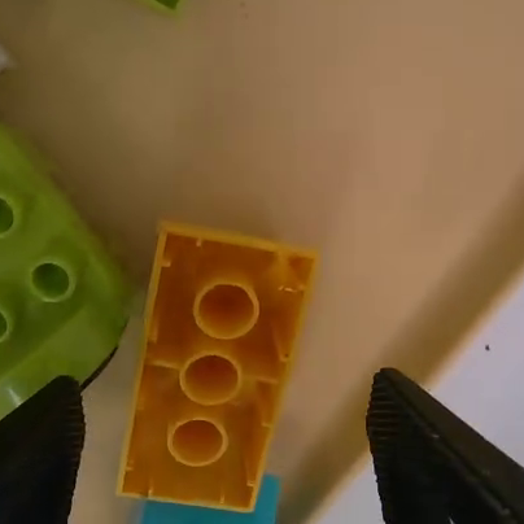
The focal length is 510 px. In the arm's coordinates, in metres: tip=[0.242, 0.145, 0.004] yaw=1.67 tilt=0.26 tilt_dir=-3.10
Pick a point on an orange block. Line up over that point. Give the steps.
Orange block: pixel (210, 375)
Spot straight below the gripper: (226, 368)
Offset right in the picture ≈ -0.003 m
Offset up in the picture ≈ -0.003 m
Picture right, in the arm's axes = (cos(yaw), sin(yaw)) = (cos(1.67), sin(1.67)) = (-0.099, 0.995)
Picture up, in the arm's axes = (-sin(yaw), cos(yaw)) = (-0.995, -0.099)
Move = offset right × picture right + offset up × picture up = -0.003 × (-0.099, 0.995) + (-0.003) × (-0.995, -0.099) = (0.003, -0.003) m
New position = tip + move = (0.242, 0.145) + (0.003, -0.003) = (0.245, 0.142) m
Distance to move = √(0.003² + (-0.003)²) = 0.004 m
Lined up to begin with (within 0.02 m)? 0.004 < 0.02, so yes
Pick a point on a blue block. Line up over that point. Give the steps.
Blue block: pixel (267, 503)
Spot straight below the gripper: (226, 368)
Offset right in the picture ≈ 0.010 m
Offset up in the picture ≈ -0.042 m
Picture right, in the arm's axes = (cos(yaw), sin(yaw)) = (cos(1.67), sin(1.67)) = (-0.099, 0.995)
Picture up, in the arm's axes = (-sin(yaw), cos(yaw)) = (-0.995, -0.099)
Move = offset right × picture right + offset up × picture up = 0.010 × (-0.099, 0.995) + (-0.042) × (-0.995, -0.099) = (0.041, 0.014) m
New position = tip + move = (0.242, 0.145) + (0.041, 0.014) = (0.283, 0.159) m
Distance to move = √(0.041² + 0.014²) = 0.043 m
Lined up to begin with (within 0.02 m)? 0.043 ≥ 0.02, so no
